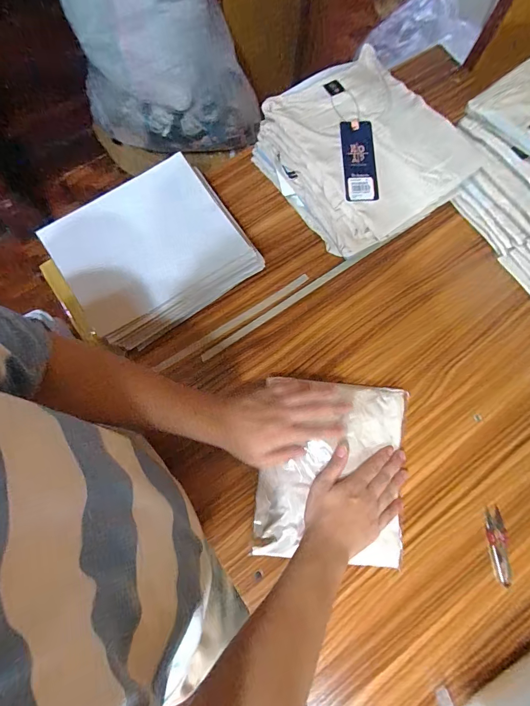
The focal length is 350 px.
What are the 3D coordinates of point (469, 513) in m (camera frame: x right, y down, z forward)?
(0.304, 0.239, 0.518)

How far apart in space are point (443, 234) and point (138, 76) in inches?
39.54

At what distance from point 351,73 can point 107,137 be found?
1.112 meters

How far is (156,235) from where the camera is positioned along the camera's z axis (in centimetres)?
54.2

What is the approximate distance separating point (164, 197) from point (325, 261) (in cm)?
28.0

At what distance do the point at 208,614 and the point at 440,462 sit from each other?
0.413 metres

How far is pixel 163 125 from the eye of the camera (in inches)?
44.65

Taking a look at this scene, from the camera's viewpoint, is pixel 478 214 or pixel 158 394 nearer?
pixel 158 394

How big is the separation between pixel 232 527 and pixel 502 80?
2.462 feet

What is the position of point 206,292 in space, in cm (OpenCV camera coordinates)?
(-9.0, -9.3, 53.5)

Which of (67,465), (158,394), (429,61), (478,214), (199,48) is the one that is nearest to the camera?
(67,465)

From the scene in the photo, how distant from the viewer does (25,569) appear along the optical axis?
19.0 centimetres

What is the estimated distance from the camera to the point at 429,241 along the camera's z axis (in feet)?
2.026

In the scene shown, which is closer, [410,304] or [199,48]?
[410,304]

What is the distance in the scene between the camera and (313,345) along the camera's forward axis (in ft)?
1.870

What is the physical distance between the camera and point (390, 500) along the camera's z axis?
0.495 meters

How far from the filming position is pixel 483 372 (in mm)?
566

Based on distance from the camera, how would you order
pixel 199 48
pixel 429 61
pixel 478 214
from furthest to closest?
pixel 199 48 → pixel 429 61 → pixel 478 214

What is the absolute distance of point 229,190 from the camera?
0.628 m

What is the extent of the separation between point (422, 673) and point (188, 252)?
0.672 m

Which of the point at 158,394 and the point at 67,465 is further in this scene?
the point at 158,394

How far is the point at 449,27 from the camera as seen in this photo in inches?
55.90

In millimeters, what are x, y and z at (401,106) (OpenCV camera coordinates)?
(201, -363, 511)
